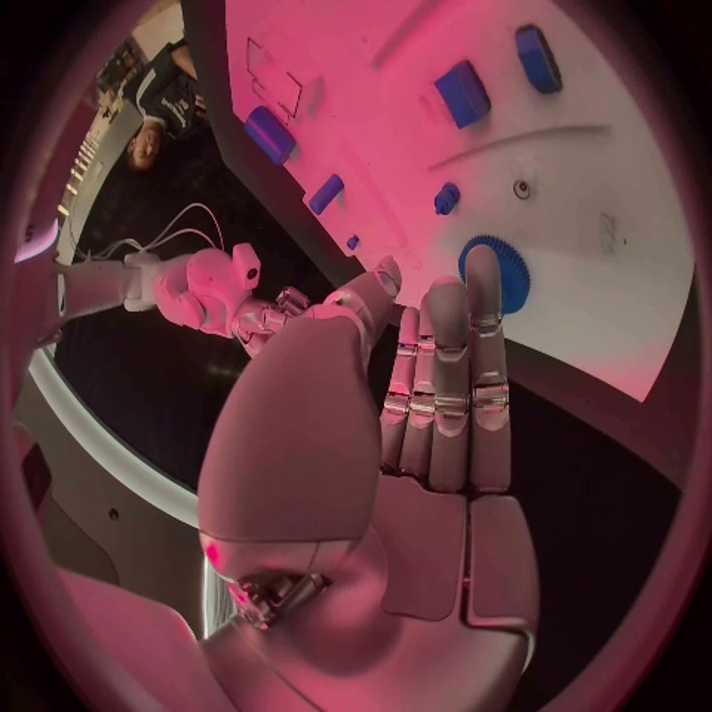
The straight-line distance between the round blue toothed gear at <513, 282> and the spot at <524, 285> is 0.3 inches.
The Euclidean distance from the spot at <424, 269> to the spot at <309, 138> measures 7.0 inches.
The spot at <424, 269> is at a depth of 8.7 inches.
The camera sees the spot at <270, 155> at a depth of 6.9 inches.
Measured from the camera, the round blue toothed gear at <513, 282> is 4.8 inches away.
